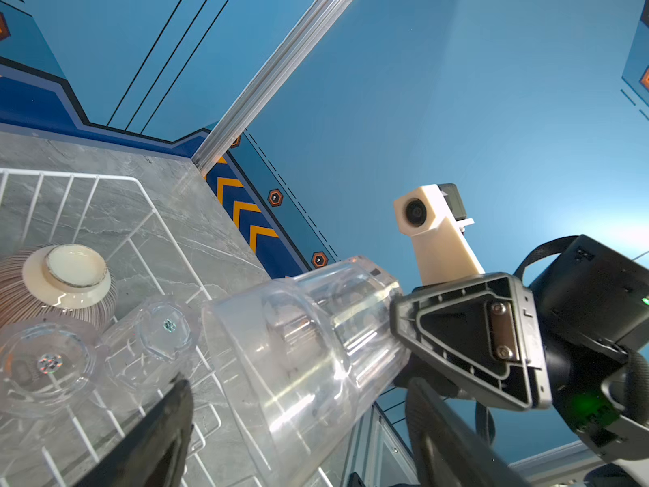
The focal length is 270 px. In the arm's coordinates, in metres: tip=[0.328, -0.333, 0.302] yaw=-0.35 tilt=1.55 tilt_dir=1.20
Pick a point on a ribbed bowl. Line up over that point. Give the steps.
Ribbed bowl: at (7, 303)
Spot straight below the gripper: (276, 411)
Error right in the picture ≈ -0.124 m
Error up in the picture ≈ 0.127 m
Picture right, in the arm's axes = (cos(yaw), sin(yaw)) = (cos(-0.35), sin(-0.35)) = (0.939, -0.343)
Picture up, in the arm's axes = (-sin(yaw), cos(yaw)) = (0.343, 0.939)
Move = error right × picture right + error up × picture up = -0.124 × (0.939, -0.343) + 0.127 × (0.343, 0.939) = (-0.073, 0.162) m
Goal = tip + move = (0.328, -0.333) + (-0.073, 0.162) = (0.255, -0.171) m
Distance to move = √((-0.073)² + 0.162²) = 0.178 m
Lined up already (within 0.02 m)? 0.178 ≥ 0.02, so no
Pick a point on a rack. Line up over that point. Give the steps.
Rack: at (66, 462)
Spot straight below the gripper: (276, 411)
Error right in the picture ≈ -0.005 m
Error up in the picture ≈ 0.071 m (as if seen from straight overhead; perspective puts the point's pixel below the landing spot)
Picture right, in the arm's axes = (cos(yaw), sin(yaw)) = (cos(-0.35), sin(-0.35)) = (0.939, -0.343)
Picture up, in the arm's axes = (-sin(yaw), cos(yaw)) = (0.343, 0.939)
Move = error right × picture right + error up × picture up = -0.005 × (0.939, -0.343) + 0.071 × (0.343, 0.939) = (0.020, 0.068) m
Goal = tip + move = (0.328, -0.333) + (0.020, 0.068) = (0.348, -0.265) m
Distance to move = √(0.020² + 0.068²) = 0.071 m
Lined up already (within 0.02 m)? 0.071 ≥ 0.02, so no
